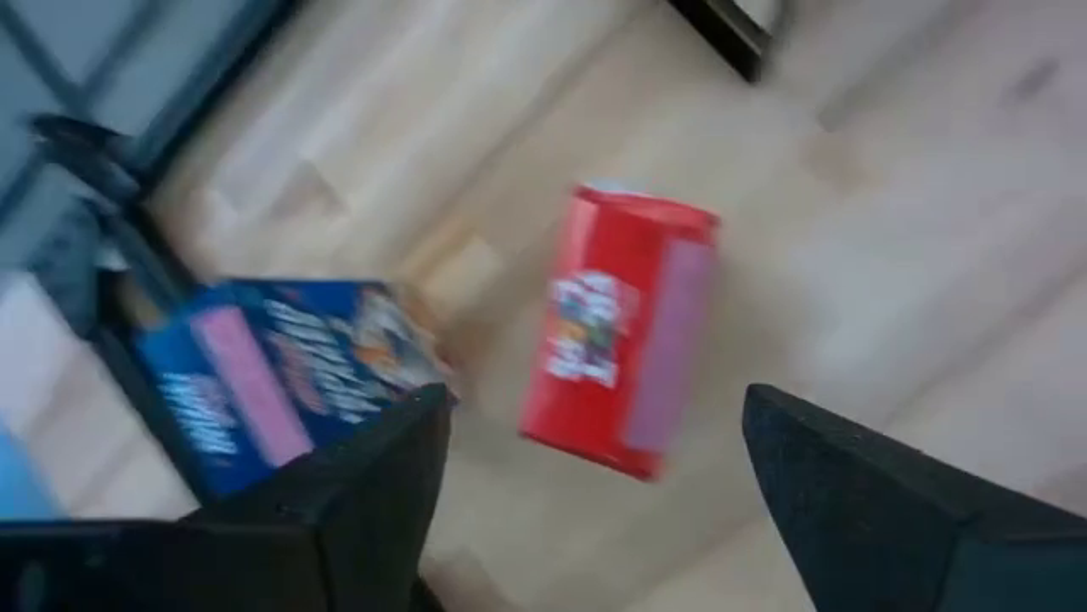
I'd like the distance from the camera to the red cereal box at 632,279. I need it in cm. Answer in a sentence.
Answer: Seen from the camera, the red cereal box at 632,279 lies at a depth of 14.1 cm.
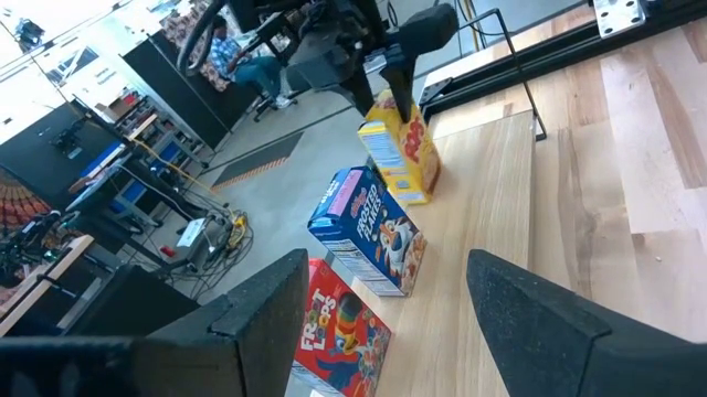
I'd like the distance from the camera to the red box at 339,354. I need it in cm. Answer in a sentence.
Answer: Seen from the camera, the red box at 339,354 lies at a depth of 27.9 cm.
